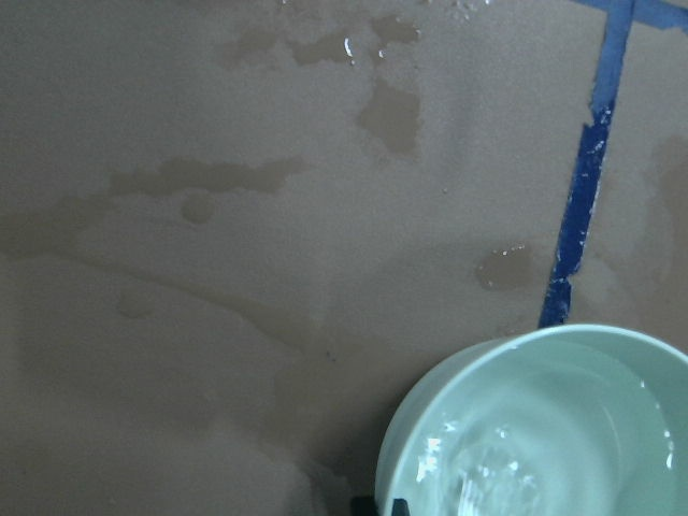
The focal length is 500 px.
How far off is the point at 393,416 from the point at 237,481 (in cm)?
5.7

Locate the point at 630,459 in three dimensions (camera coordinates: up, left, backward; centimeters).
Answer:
(-7.1, -10.2, -17.7)

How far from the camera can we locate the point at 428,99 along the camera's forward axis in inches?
6.70

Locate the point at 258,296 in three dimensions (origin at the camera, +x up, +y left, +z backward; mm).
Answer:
(-12, 29, -167)

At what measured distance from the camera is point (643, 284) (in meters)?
0.183

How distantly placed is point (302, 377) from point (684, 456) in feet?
0.433

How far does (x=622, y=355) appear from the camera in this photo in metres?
0.163

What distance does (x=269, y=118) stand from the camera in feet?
0.539

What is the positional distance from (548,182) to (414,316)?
67mm

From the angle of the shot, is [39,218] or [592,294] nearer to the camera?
[39,218]

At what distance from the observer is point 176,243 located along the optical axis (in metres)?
0.163

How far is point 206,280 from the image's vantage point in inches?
6.47

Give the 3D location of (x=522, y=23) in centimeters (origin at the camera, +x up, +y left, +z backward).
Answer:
(8.2, -6.2, -17.3)

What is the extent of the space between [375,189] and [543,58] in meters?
0.075

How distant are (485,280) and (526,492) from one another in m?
0.077

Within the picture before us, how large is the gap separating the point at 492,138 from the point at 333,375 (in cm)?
9.9

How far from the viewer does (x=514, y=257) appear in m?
0.176

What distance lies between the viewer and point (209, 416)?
0.167 metres

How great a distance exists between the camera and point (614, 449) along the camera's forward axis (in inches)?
7.02
